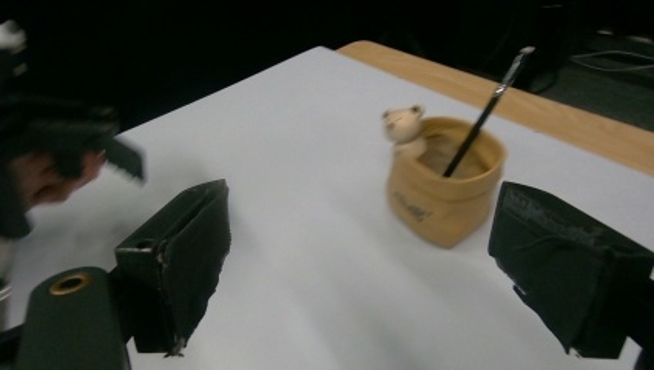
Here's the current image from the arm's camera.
Along the viewing direction, how far away is the point at x=329, y=187?
Roughly 33.9 cm from the viewpoint.
Find the depth of the point at x=437, y=259.
Roughly 26.1 cm.
How distant is the point at x=329, y=187 from the point at x=224, y=79?
It comes to 93.0 cm.
Which of the point at x=571, y=171 and the point at x=562, y=282 is the camera farther from?
My answer is the point at x=571, y=171.
Give an estimate of the distance between the point at x=596, y=65 and the point at x=437, y=259.
Close to 183.5 cm.
Taking depth into account, what's the distance between the point at x=571, y=171 and the point at x=562, y=282?
The distance is about 29.3 cm.
the point at x=559, y=63 further than 98 cm from cam
Yes
